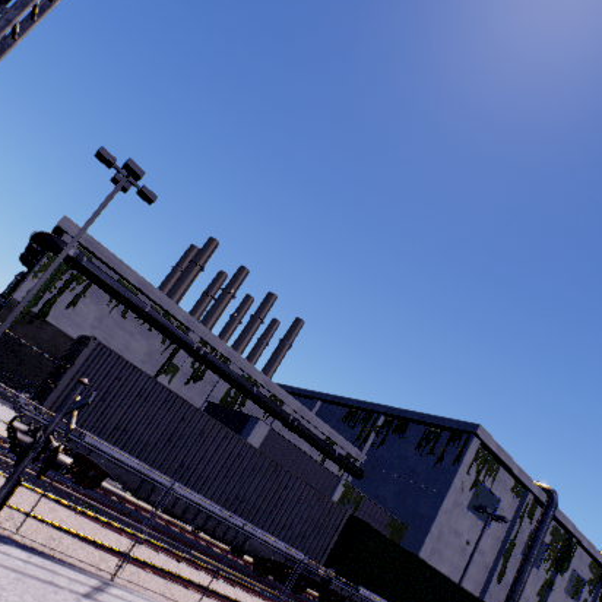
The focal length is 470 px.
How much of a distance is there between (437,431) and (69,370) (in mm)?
32486

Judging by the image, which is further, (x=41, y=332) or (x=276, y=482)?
(x=41, y=332)

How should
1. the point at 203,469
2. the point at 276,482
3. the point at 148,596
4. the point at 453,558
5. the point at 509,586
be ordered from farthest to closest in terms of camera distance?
the point at 509,586
the point at 453,558
the point at 276,482
the point at 203,469
the point at 148,596

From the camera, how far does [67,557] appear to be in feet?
26.3

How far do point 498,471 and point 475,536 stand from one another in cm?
572

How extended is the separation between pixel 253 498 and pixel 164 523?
143 inches

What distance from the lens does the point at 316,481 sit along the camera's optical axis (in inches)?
1158

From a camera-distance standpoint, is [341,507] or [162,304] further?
[162,304]

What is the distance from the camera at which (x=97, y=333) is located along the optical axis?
98.7ft

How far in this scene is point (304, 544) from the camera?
17.3 meters

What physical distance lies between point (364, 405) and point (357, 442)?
3.63 m

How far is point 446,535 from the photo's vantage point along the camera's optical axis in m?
34.0

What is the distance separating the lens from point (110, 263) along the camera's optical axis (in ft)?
98.3

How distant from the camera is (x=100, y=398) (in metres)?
13.5

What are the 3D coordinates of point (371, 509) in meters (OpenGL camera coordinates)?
(5.11, -15.18, -32.08)

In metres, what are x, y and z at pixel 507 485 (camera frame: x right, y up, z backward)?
(17.59, -15.98, -38.61)

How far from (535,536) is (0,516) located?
141ft

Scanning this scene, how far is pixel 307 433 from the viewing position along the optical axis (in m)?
37.2

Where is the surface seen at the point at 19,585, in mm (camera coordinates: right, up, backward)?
(-4248, -4300, -6345)

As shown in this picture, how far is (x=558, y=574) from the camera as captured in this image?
42.4 m

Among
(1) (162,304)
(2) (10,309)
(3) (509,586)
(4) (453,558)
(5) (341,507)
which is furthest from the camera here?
(3) (509,586)

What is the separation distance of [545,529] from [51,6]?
46.1 meters

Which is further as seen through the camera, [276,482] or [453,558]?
[453,558]
